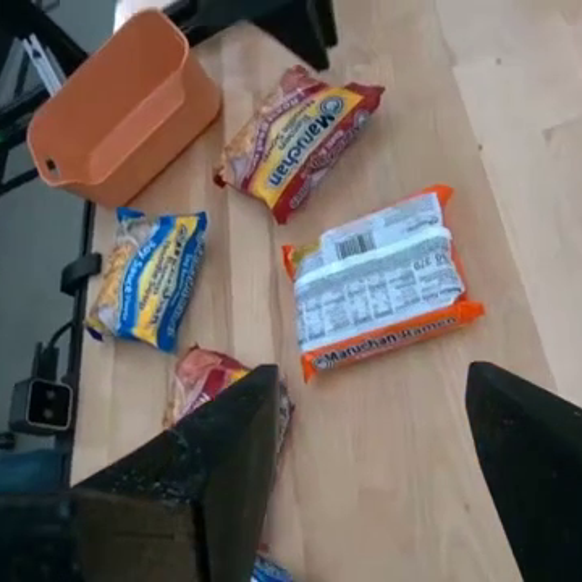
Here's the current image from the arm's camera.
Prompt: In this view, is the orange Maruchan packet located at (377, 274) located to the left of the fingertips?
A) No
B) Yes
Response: A)

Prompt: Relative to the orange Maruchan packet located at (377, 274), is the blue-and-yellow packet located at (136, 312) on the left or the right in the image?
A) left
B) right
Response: A)

